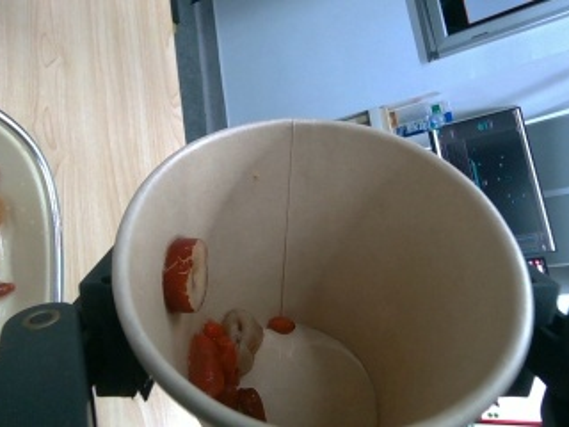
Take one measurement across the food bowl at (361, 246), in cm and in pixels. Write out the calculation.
Physical span ≈ 7.3 cm
Opposite edges: (114, 273), (525, 273)
Apparent span = 525 − 114 = 411 px
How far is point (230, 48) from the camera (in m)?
1.727
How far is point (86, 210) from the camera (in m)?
0.343
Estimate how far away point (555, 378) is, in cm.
6.6
